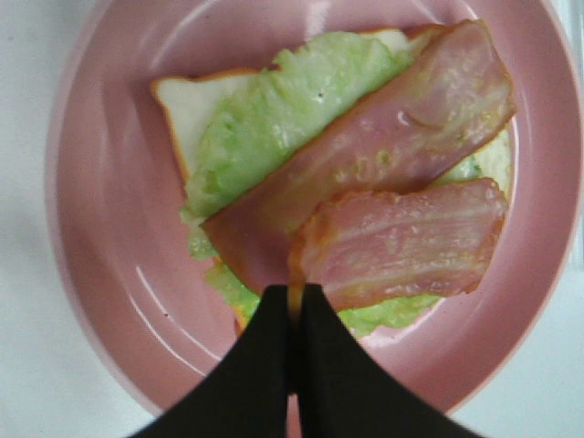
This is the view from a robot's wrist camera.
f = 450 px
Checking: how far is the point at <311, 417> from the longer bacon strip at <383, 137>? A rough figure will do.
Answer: about 10 centimetres
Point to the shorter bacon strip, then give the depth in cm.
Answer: <401, 241>, 16 centimetres
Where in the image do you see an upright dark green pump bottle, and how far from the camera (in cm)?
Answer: can't see any upright dark green pump bottle
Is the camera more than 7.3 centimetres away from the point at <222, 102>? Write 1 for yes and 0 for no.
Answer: 1
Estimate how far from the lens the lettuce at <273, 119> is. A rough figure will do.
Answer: about 15 centimetres
